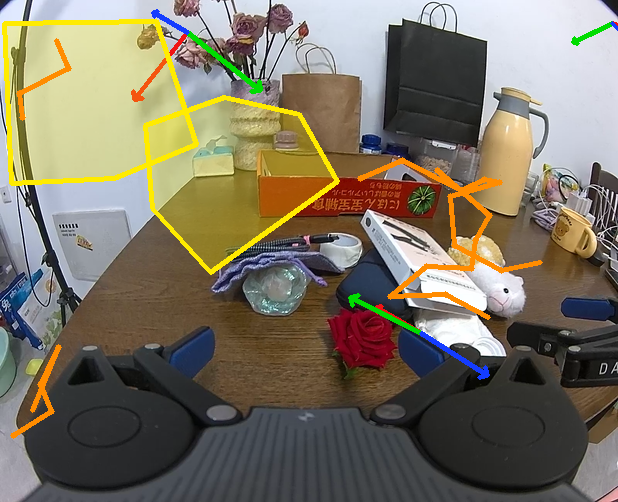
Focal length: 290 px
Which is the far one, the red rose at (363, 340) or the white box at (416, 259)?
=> The white box
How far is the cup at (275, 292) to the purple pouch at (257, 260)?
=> 3.9 cm
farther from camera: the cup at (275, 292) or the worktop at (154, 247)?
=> The worktop
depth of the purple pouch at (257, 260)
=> 23.6 cm
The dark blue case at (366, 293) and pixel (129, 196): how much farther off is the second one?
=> 59.7 cm
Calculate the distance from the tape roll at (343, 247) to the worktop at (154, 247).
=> 26.4 cm
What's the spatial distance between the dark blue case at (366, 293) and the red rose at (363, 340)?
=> 4.6 cm
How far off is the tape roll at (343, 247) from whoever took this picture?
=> 32.9 cm
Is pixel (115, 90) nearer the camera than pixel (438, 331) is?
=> No
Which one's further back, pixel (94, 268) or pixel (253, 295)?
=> Pixel (94, 268)
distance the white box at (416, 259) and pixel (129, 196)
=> 94.8 cm
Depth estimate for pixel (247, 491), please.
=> 3.6 cm
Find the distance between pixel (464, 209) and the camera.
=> 57.3 cm
